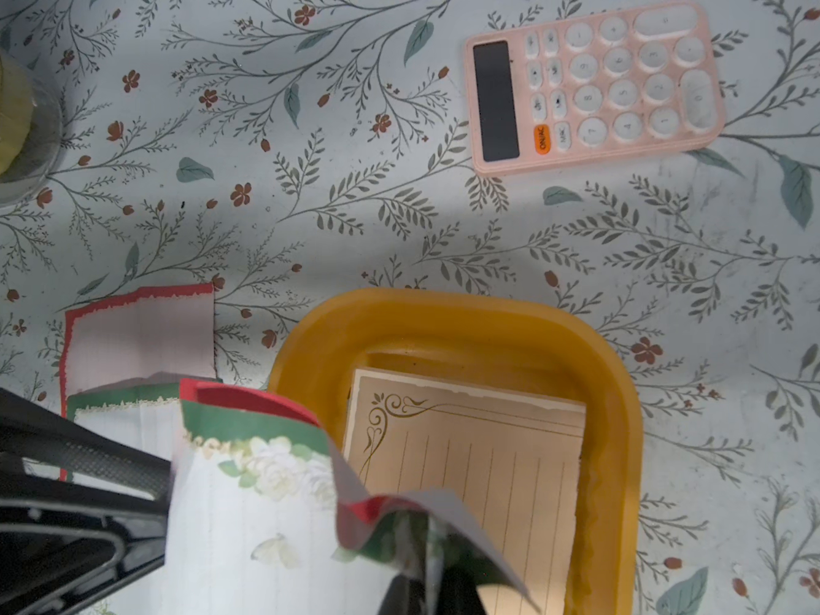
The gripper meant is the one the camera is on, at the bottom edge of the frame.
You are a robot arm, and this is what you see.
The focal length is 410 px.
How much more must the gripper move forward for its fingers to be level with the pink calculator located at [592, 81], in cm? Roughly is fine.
23 cm

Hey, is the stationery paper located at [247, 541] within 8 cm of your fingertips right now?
yep

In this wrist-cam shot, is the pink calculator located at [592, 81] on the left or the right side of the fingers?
right

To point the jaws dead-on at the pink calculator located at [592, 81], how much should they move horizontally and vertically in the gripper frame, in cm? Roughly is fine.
9 cm to the right, 12 cm up

